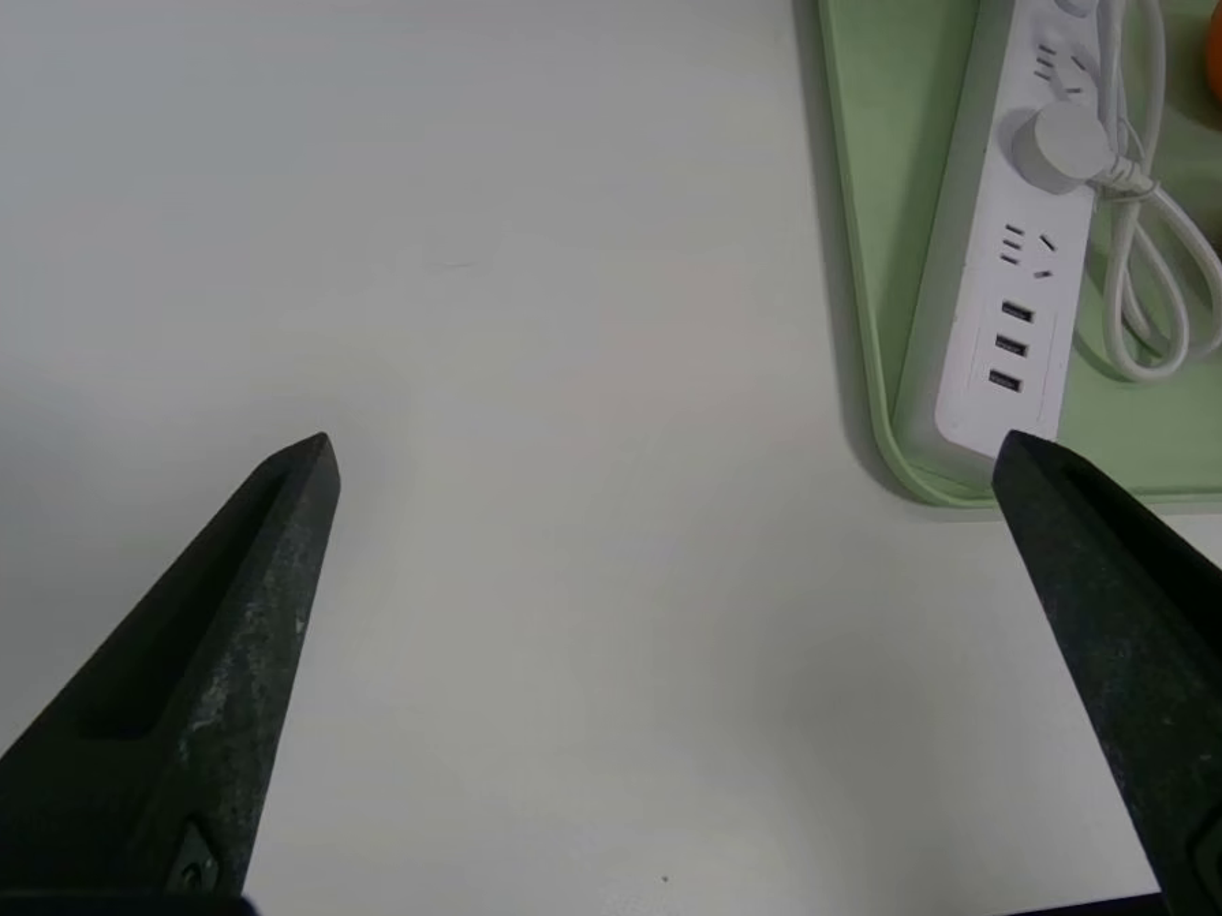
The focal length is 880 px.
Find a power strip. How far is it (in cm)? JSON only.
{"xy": [997, 309], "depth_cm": 32.1}
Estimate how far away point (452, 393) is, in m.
0.306
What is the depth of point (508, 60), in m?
0.337
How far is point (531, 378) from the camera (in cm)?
31.3
